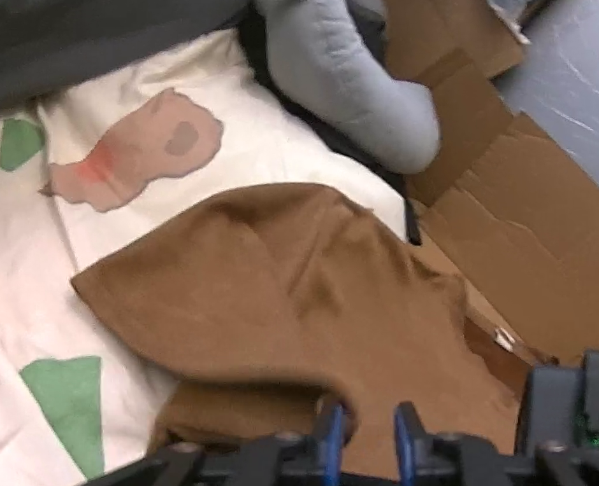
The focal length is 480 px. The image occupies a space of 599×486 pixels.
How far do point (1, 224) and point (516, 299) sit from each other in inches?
21.94

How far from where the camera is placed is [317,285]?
0.314m

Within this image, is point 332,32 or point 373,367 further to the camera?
point 332,32

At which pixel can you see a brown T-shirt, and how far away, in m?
(283, 294), 0.274 m

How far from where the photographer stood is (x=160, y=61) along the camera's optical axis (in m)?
0.351

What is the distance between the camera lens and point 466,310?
44.9cm

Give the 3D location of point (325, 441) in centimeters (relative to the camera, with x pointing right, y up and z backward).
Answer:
(0.5, -4.4, -9.9)

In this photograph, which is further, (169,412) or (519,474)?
(169,412)

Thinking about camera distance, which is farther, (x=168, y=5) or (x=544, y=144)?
(x=544, y=144)

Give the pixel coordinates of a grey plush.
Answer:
(334,65)

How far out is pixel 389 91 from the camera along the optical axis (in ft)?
1.378

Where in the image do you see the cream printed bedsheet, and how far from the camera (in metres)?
(9, 263), 0.225 metres

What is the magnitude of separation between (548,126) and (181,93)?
437 mm

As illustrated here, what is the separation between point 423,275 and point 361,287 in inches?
3.57

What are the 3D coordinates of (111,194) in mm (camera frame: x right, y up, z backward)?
(-131, 36, -307)

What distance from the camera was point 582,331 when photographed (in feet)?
1.620

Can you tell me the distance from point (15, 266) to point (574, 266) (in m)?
0.562

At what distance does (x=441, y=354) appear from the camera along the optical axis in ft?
1.242

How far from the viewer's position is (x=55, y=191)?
0.270m

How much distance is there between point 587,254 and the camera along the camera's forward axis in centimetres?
48.7
